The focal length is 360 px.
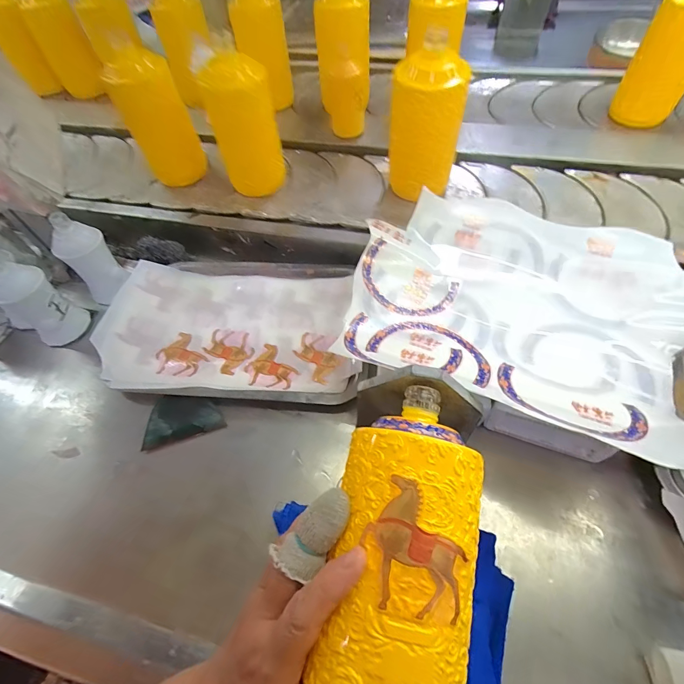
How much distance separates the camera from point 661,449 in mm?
244

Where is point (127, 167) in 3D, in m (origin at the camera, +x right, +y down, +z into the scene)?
(-0.371, -0.303, 0.621)

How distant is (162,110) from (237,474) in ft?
1.625

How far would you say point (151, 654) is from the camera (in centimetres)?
27.3

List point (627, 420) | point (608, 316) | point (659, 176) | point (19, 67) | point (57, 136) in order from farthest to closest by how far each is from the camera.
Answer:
point (19, 67) → point (659, 176) → point (57, 136) → point (608, 316) → point (627, 420)

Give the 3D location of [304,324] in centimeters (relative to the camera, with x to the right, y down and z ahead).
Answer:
(-4.6, -2.1, 44.4)

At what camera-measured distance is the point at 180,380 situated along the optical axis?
1.305 ft

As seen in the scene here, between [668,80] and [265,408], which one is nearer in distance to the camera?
[265,408]

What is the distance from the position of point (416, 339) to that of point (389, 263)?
10.3 cm

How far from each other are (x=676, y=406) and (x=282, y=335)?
38.6cm

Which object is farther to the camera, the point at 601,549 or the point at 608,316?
the point at 608,316

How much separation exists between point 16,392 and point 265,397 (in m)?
0.301

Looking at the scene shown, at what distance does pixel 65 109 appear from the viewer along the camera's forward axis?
730 mm

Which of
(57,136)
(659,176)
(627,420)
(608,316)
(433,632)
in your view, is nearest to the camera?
(433,632)

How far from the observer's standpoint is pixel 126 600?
30.1cm

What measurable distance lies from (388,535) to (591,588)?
213 mm

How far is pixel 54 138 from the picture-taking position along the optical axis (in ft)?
1.357

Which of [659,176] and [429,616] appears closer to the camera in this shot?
[429,616]

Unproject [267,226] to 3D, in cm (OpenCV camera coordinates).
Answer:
(-10.4, -16.1, 50.0)

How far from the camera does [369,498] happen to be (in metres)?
0.207

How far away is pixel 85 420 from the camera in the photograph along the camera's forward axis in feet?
1.278

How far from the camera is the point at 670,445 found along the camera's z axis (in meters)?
0.252

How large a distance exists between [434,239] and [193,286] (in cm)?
31.8
